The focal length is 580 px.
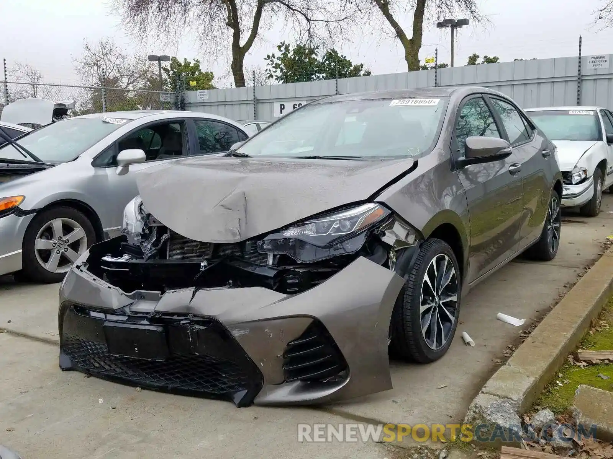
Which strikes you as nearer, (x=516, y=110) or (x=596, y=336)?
(x=596, y=336)

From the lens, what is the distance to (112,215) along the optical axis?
5.46 m

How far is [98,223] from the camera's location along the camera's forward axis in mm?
5406

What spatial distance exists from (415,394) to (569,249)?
13.0 ft

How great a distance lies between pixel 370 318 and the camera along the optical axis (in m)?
2.58

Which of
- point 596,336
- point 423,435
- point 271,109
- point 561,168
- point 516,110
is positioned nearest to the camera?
point 423,435

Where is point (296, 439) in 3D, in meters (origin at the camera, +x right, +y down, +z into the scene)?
(-0.04, 0.92, 2.51)

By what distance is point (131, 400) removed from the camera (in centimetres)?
288

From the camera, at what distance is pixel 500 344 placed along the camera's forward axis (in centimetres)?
360

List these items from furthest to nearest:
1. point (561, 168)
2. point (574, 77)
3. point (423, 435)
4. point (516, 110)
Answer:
point (574, 77), point (561, 168), point (516, 110), point (423, 435)

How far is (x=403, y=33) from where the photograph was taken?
19.9 meters

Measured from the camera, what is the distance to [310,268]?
104 inches

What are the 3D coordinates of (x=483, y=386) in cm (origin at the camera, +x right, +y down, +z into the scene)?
(84, 75, 274)

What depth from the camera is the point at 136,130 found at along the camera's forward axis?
579cm

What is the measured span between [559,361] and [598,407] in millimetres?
629

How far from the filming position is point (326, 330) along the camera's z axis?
252 centimetres

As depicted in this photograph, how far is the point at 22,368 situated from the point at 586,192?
7.18 m

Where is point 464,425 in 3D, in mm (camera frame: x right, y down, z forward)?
(696, 869, 2549)

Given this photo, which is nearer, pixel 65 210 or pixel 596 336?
pixel 596 336

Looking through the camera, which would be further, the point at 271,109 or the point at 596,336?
the point at 271,109

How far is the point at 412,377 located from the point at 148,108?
18274 mm

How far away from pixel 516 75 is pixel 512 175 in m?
10.6

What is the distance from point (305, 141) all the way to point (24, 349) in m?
2.28
